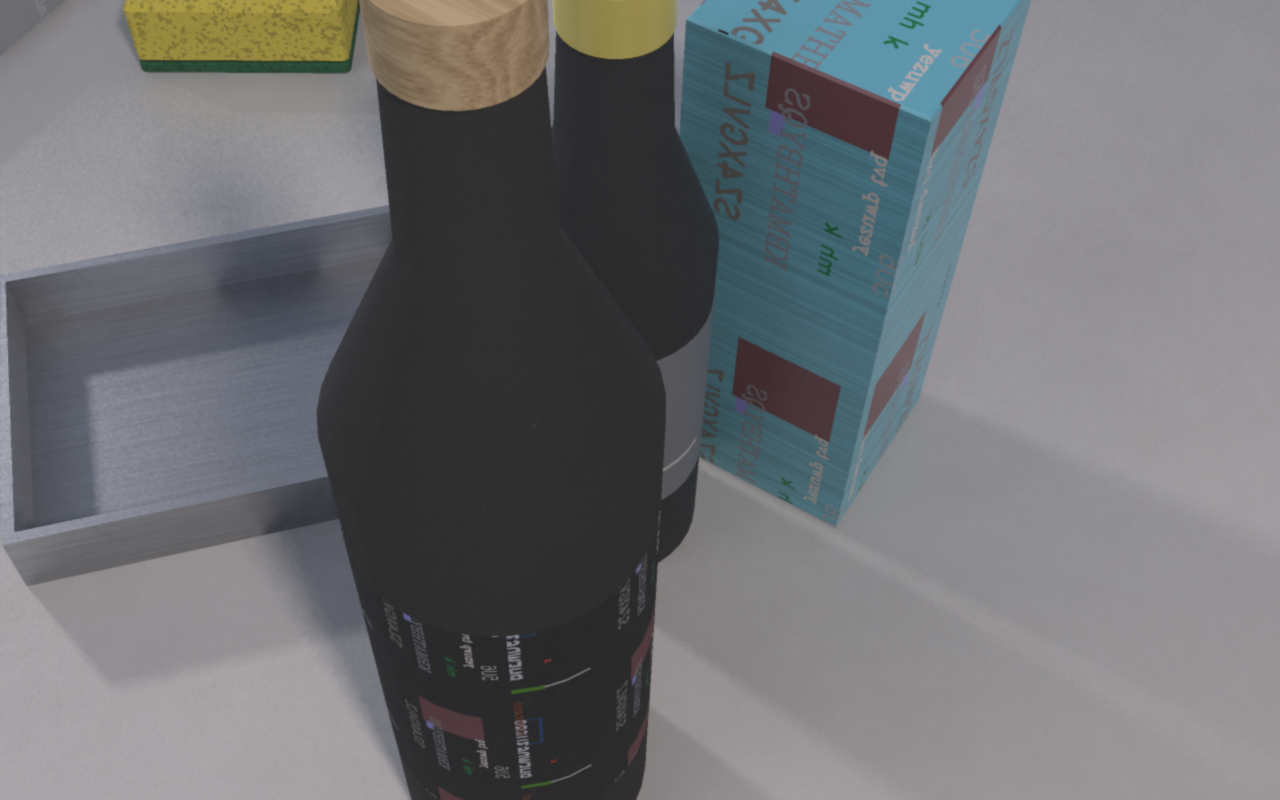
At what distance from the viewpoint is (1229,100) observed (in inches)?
26.39

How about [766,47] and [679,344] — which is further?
[679,344]

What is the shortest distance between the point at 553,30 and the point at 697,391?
0.948 feet

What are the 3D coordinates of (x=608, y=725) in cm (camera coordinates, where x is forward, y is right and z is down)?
(39.6, -0.8, 8.5)

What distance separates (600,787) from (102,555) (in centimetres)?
19.8

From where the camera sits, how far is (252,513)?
1.681 ft

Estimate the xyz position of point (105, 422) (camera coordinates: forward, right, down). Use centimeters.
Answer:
(54.8, -19.4, 0.8)

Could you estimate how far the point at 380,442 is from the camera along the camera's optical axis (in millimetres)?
301

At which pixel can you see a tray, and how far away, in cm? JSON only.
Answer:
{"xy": [173, 392], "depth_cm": 55.7}

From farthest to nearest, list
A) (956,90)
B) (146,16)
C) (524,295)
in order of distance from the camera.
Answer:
1. (146,16)
2. (956,90)
3. (524,295)

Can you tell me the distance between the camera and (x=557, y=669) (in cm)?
35.3

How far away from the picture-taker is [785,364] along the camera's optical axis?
1.576ft

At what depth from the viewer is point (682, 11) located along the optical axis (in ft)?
2.294

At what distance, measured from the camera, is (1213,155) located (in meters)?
0.649

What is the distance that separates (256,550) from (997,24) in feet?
0.979

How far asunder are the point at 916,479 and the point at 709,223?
0.169m

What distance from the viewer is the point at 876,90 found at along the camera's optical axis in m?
0.383
